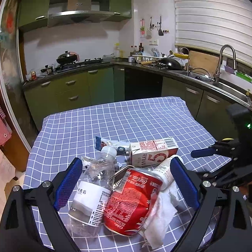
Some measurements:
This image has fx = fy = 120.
### Work out how far the surface at <106, 173> is from the camera's viewpoint. Measure in mm. Digits only.
193

### Is the surface at <64, 175> at a shallower depth than the blue checked tablecloth at <145, 120>?
Yes

### How far into the scene is the crushed red cola can at <131, 201>, counting from the camera (mm)? Digits only.
151

### Quick check: how far is the white tissue at <162, 213> from the crushed red cola can at <131, 201> (mm)? Digits only.
57

